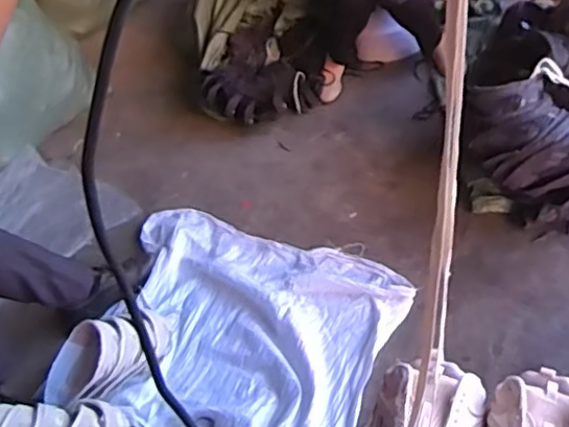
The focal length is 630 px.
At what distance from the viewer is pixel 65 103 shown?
6.586 ft

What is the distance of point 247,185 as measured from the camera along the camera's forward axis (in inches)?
69.67

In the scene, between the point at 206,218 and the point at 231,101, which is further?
the point at 231,101

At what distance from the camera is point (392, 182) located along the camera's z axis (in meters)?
1.712

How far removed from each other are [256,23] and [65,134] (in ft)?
2.377

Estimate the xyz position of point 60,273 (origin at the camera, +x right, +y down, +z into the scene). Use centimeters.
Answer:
(-47.0, 12.5, 135.5)

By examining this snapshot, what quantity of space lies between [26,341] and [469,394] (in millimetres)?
1127

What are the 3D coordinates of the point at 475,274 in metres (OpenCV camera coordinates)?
(0.421, 0.133, 1.354)

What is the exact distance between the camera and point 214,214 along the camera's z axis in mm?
1701

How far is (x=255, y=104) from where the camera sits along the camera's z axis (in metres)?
1.842

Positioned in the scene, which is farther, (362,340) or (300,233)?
(300,233)

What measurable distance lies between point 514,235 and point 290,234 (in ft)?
1.798

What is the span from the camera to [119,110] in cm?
214.1

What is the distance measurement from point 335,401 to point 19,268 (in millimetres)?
679

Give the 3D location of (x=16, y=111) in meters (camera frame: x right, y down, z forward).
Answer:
(-0.778, -0.299, 1.871)

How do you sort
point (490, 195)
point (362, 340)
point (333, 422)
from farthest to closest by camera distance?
point (490, 195) > point (362, 340) > point (333, 422)

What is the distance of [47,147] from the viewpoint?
201.2cm

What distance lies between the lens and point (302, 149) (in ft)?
6.087

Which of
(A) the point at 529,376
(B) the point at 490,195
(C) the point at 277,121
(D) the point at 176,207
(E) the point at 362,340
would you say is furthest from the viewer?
(C) the point at 277,121

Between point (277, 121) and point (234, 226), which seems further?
point (277, 121)

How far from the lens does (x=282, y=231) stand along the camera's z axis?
1615 mm

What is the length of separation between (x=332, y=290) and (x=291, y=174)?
462mm

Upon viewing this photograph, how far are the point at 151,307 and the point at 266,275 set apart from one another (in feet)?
0.887
